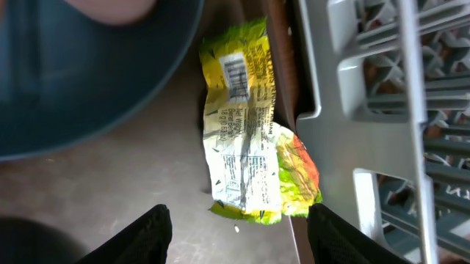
Q1. What lateral offset separates the plate near <89, 73> from the gripper's fingertips?
A1. 3.6in to the left

Q2. Tell me the distance from the viewpoint to the plate near <89, 73>.
A2. approximately 5.9in

